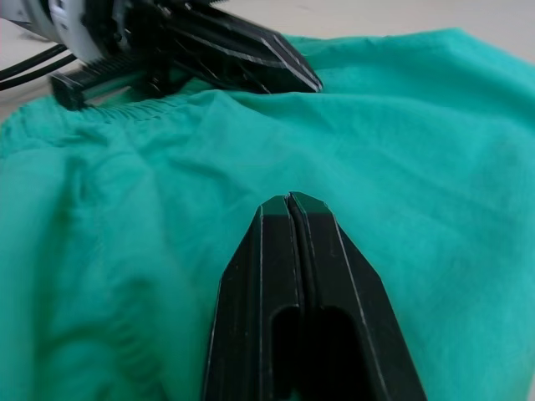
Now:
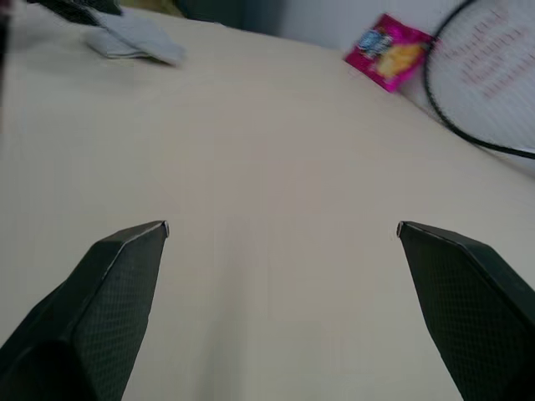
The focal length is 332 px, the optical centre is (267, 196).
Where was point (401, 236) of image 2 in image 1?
on the gripper
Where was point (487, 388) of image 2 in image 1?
on the gripper
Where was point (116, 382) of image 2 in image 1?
on the gripper
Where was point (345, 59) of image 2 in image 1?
out of view
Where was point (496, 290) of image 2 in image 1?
on the gripper
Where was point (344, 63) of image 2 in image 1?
out of view
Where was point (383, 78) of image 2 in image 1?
out of view
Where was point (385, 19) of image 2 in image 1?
out of view
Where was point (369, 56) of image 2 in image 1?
out of view
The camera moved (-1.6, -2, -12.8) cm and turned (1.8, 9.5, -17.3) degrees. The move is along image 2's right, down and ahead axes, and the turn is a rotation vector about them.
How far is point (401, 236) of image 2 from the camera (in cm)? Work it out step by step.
In image 1: it moves with the camera, so can't triangulate
Estimated depth ≈ 10.5 cm
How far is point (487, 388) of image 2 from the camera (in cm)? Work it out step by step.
In image 1: it moves with the camera, so can't triangulate
Estimated depth ≈ 6.3 cm
